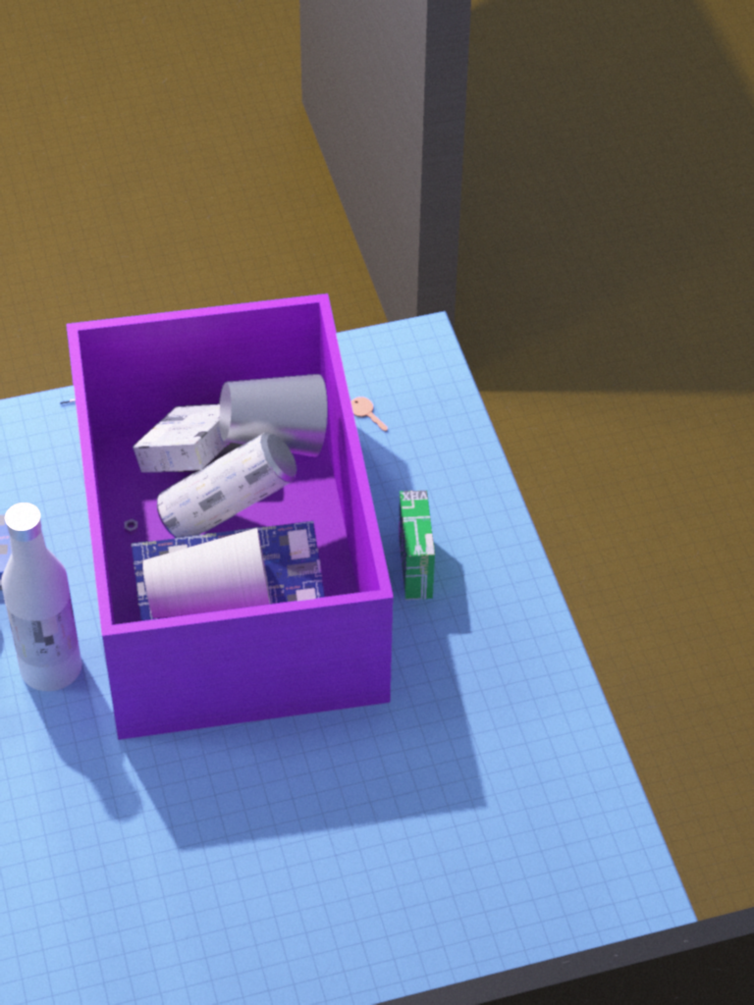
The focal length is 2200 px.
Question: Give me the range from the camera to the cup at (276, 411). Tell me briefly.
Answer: The depth of the cup at (276, 411) is 2.09 m.

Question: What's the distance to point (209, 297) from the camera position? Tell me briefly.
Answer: Along the camera's viewing axis, point (209, 297) is 3.66 m out.

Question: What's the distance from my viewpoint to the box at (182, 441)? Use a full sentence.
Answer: By my estimate, the box at (182, 441) is 2.10 m from the camera.

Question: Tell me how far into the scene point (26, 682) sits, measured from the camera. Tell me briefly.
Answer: Measured from the camera, point (26, 682) is 2.10 m away.

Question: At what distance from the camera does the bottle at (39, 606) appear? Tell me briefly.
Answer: The camera depth at the bottle at (39, 606) is 1.99 m.

